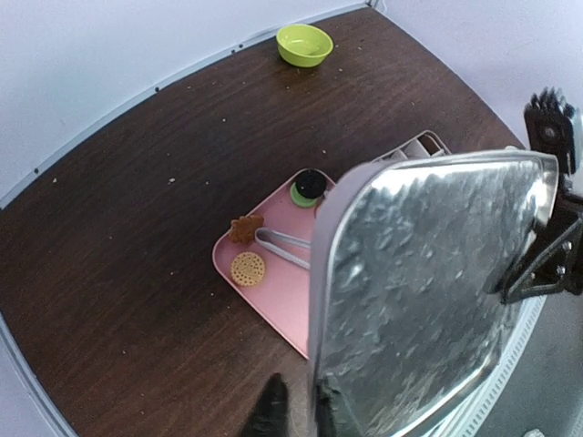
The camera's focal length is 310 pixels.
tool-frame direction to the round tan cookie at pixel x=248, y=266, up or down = down
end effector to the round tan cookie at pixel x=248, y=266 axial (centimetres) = 28.4
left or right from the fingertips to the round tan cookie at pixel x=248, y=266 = left
